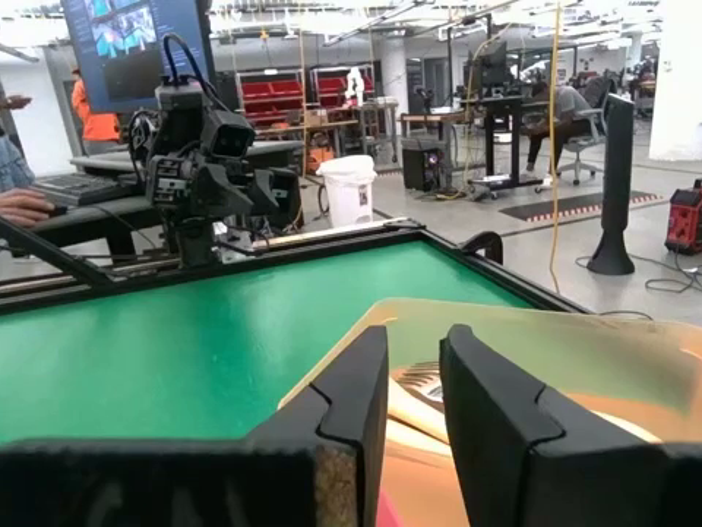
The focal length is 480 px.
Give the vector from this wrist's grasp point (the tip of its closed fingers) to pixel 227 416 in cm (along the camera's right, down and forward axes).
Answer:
(-11.7, 10.8, 28.8)

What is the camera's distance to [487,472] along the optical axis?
0.266 feet

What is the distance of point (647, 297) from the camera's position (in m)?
2.33

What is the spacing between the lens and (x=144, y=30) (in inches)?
47.85

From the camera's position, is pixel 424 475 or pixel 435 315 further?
pixel 435 315

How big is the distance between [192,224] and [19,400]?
13.05 inches

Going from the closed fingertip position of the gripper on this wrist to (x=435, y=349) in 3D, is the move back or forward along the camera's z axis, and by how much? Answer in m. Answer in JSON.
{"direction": "forward", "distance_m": 0.301}

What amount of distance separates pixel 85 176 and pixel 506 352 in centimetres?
132.0

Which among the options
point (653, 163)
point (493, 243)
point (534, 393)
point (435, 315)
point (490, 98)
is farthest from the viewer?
point (653, 163)

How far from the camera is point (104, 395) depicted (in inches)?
17.59

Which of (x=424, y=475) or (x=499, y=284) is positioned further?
(x=499, y=284)

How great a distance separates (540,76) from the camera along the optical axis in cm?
478.0

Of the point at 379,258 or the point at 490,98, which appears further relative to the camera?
the point at 490,98

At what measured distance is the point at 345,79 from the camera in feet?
17.19

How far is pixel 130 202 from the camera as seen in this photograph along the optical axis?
1106 mm

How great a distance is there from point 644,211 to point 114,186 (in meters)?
3.85

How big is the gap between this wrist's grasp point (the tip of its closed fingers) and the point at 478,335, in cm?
30.6

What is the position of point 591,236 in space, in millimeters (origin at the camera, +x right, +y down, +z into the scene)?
(1709, -192, 3301)

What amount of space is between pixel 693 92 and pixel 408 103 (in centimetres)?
294.5

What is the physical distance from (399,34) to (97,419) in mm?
5592

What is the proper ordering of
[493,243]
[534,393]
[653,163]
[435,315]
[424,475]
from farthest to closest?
[653,163] → [493,243] → [435,315] → [424,475] → [534,393]

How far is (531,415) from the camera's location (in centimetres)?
6.6

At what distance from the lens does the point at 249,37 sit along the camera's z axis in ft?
16.49

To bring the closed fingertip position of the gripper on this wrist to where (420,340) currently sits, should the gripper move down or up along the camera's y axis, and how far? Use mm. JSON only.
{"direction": "down", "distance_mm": 48}

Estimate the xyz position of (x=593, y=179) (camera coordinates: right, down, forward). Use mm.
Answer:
(2483, -861, 4766)

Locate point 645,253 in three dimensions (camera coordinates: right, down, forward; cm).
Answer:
(185.1, -5.9, 289.8)

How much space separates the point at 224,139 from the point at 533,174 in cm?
466.4
